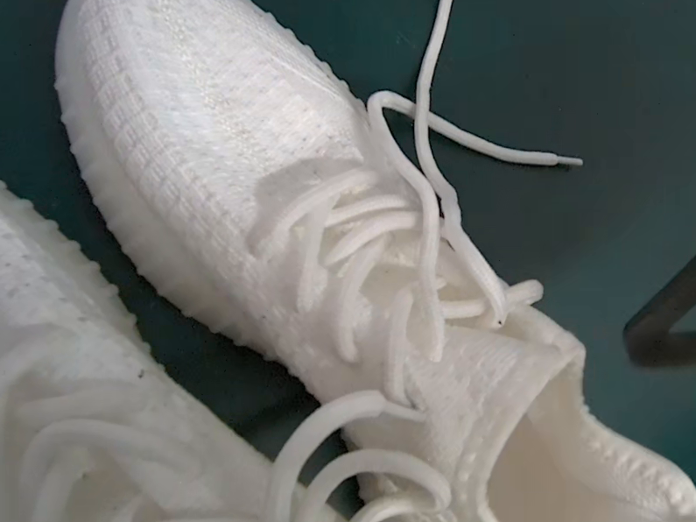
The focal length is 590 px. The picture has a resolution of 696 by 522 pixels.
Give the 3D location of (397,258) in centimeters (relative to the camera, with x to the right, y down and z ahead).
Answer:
(1.5, -0.1, 17.3)

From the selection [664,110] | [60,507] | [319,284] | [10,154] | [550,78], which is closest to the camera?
[60,507]

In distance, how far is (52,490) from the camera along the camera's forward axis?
0.14 m

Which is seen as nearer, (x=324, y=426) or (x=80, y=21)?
(x=324, y=426)

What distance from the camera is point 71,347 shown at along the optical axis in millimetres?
153

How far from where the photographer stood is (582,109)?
0.30 meters

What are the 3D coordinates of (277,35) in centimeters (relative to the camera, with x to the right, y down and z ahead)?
(-2.1, -6.9, 20.4)

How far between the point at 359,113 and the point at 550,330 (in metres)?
0.09

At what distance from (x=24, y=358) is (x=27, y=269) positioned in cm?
2.0

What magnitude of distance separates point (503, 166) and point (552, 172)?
3.1 centimetres

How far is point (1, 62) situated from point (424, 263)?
0.450 feet

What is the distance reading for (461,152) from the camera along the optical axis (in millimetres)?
260

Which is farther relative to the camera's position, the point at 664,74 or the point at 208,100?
the point at 664,74

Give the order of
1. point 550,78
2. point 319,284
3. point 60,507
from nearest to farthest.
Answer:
point 60,507, point 319,284, point 550,78

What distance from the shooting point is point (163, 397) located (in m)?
0.15

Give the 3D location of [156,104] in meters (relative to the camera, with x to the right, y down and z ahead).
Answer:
(-0.050, -0.040, 0.181)

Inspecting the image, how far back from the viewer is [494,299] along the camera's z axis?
0.16 metres

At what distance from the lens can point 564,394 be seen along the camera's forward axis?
15.1cm

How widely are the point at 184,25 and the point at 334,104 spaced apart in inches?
1.85

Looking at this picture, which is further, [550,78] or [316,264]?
[550,78]

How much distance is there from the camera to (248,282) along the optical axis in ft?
0.58

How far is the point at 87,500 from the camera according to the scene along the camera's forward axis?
0.471 ft

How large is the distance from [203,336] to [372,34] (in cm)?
13.5
